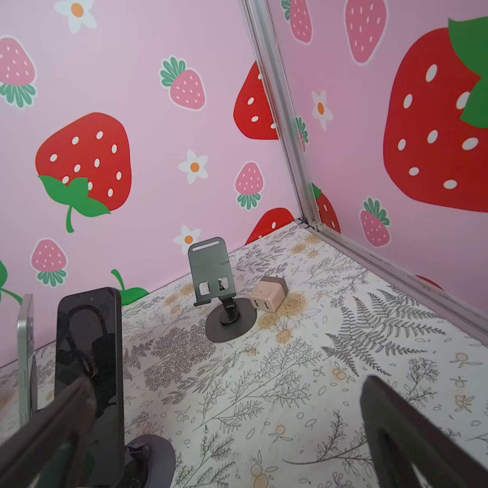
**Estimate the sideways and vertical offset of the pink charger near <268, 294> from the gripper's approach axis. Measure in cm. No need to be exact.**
The in-plane displacement from the gripper axis to the pink charger near <268, 294> amounts to 6 centimeters right and 15 centimeters down.

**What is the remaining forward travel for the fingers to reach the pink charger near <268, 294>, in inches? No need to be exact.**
It's 10 inches.

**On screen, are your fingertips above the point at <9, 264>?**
No.

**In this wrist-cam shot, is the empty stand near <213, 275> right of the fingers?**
no

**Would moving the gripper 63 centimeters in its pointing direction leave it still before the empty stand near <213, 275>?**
no

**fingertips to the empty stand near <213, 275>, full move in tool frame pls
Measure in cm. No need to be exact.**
The hand-frame displacement from the fingertips to the empty stand near <213, 275> is 2 centimeters left, 13 centimeters down and 26 centimeters forward.

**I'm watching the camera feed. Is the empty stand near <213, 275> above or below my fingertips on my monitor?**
The empty stand near <213, 275> appears above the fingertips in the picture.

